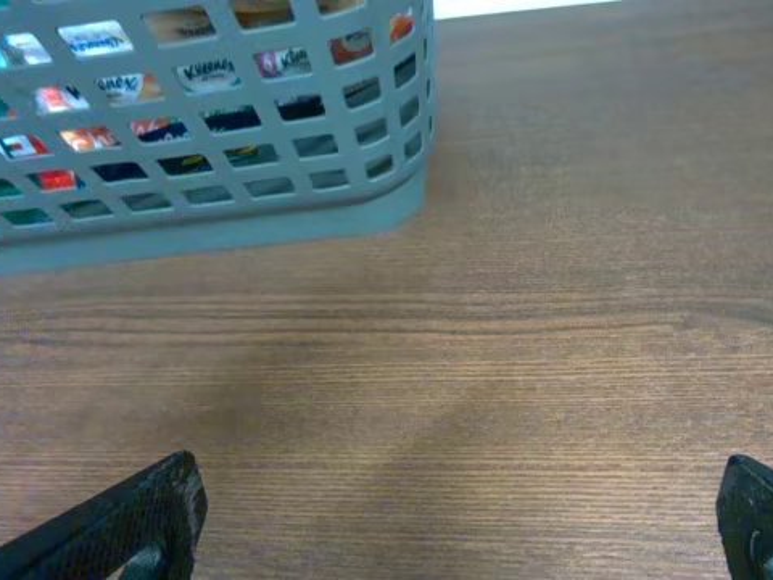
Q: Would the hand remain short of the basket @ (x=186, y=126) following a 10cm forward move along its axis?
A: yes
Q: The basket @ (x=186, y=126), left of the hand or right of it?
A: left
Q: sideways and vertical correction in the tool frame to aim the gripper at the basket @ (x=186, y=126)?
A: 13.6cm left / 3.8cm up
